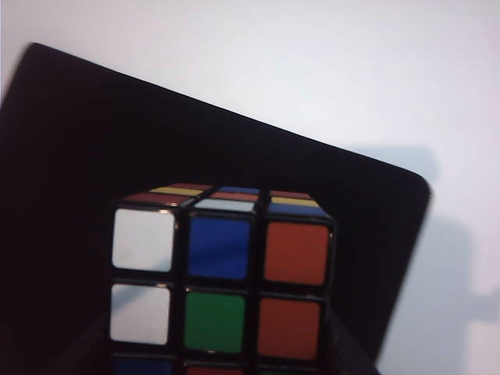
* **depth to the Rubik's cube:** 9 centimeters
